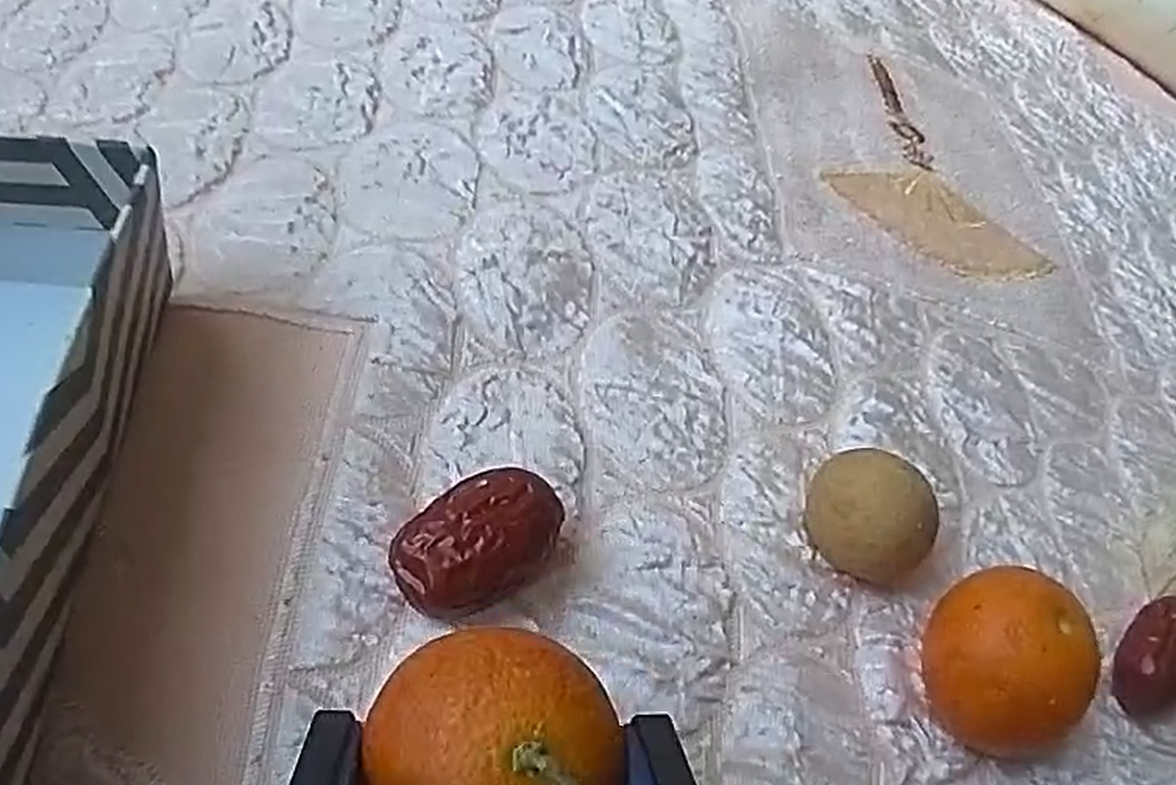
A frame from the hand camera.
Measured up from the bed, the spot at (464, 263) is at 0.0cm.
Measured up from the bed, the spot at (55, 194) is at 2.5cm.
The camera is 14.1cm above the bed.
